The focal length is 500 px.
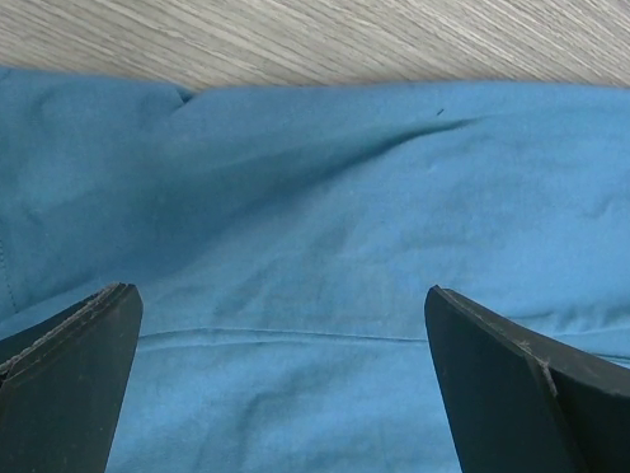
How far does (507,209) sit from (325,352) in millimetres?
112

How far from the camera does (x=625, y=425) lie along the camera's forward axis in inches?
2.53

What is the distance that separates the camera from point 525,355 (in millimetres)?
92

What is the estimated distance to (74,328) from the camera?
0.340 ft

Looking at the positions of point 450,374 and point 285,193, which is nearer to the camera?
point 450,374

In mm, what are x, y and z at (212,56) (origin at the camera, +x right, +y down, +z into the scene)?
(-41, -71, 195)

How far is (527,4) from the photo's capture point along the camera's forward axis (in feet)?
0.784

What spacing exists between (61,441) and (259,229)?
120 mm

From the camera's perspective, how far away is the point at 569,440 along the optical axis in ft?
0.251

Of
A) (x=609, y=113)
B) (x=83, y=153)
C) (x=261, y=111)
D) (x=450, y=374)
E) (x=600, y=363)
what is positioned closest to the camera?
(x=600, y=363)

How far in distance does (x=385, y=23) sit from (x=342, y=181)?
0.071 metres

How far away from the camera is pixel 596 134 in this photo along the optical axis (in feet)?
0.846

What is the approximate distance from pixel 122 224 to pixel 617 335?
27.6 cm

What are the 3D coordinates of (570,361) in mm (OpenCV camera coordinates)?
(45, 22, 90)

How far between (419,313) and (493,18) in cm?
14.2

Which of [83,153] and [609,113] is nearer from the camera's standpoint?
[83,153]

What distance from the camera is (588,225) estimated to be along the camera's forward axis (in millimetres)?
264

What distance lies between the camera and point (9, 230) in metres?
0.175

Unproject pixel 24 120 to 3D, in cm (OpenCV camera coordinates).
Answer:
(-10.1, -4.0, 16.8)

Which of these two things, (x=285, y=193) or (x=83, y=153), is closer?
(x=83, y=153)

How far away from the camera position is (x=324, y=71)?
0.211 metres

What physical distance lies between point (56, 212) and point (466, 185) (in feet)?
0.580

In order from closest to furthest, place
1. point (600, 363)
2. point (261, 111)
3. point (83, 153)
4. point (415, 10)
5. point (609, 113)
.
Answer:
point (600, 363), point (83, 153), point (261, 111), point (415, 10), point (609, 113)
